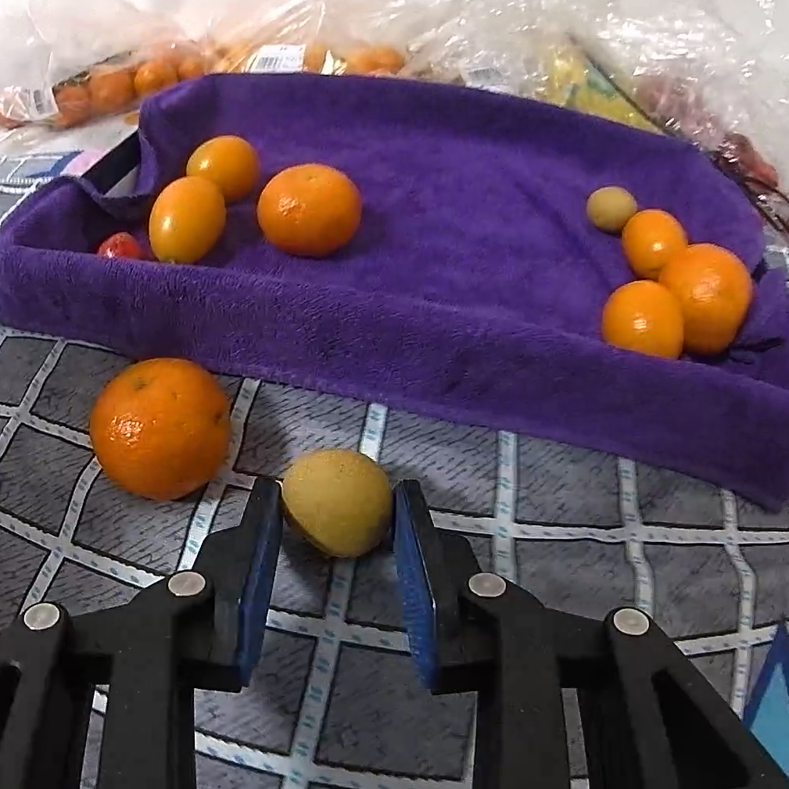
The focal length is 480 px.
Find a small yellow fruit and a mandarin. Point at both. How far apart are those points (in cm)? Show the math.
Small yellow fruit: pixel (338, 496), depth ≈ 11.0 cm
Mandarin: pixel (160, 426), depth ≈ 11.8 cm
Gap in the image plane ≈ 4.8 cm
Depth gap = 11.8 - 11.0 = 0.8 cm
Total distance = √(gap in the image plane² + depth gap²) = √(4.8² + 0.8²) = 4.9 cm
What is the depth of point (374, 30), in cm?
30.0
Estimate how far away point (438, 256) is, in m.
0.194
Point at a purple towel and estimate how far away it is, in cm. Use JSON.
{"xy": [460, 349], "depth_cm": 13.0}
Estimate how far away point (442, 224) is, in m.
0.209
